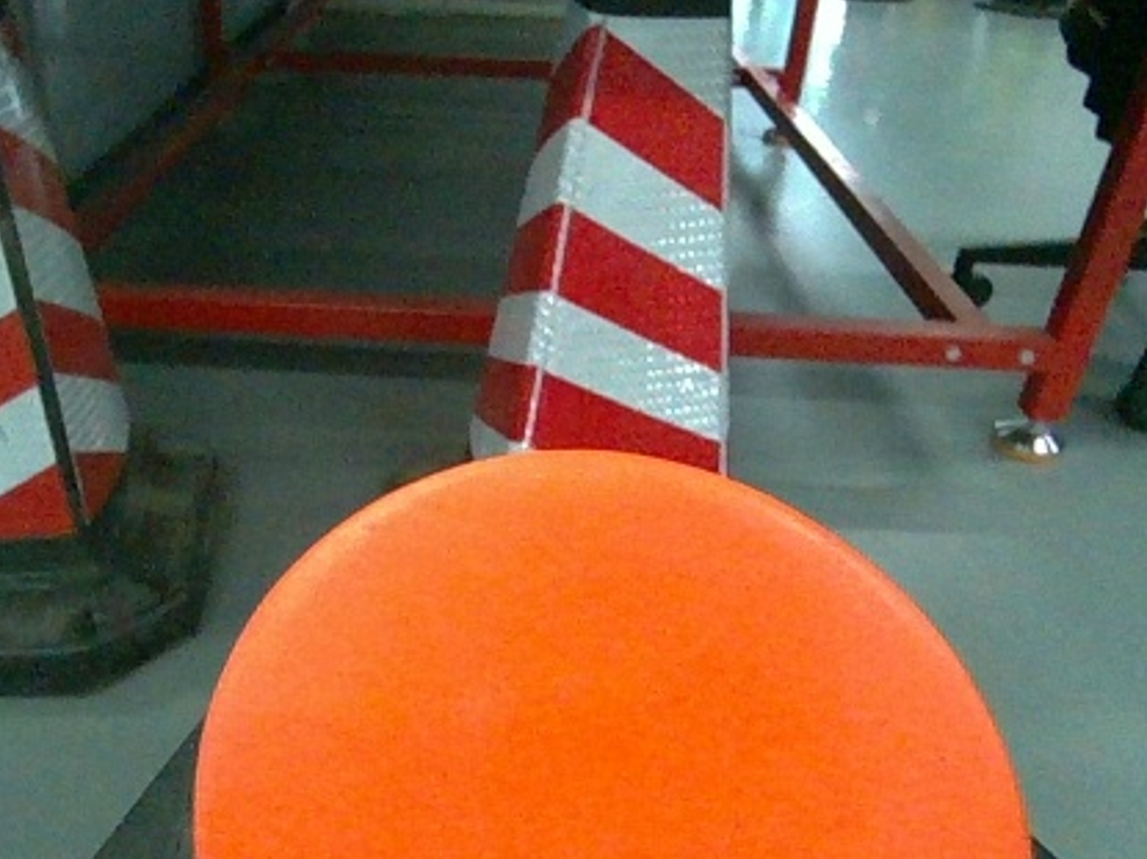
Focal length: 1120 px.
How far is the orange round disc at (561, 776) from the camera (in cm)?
6.5
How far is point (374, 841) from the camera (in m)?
0.061
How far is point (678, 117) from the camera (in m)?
0.817
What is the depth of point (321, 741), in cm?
6.3
